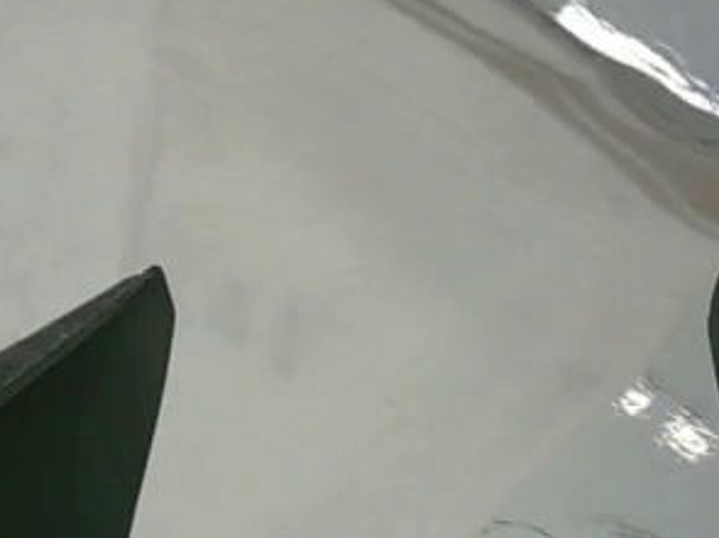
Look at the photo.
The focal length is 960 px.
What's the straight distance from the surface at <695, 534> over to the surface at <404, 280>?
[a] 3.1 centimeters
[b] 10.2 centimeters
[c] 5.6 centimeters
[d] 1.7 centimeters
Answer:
b
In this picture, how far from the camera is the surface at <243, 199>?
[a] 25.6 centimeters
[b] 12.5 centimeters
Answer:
a
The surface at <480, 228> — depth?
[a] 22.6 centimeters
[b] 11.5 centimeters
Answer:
a
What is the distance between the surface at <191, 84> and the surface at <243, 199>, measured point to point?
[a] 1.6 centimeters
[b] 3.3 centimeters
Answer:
b
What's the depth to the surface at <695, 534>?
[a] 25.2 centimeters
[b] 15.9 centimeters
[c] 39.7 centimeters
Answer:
a
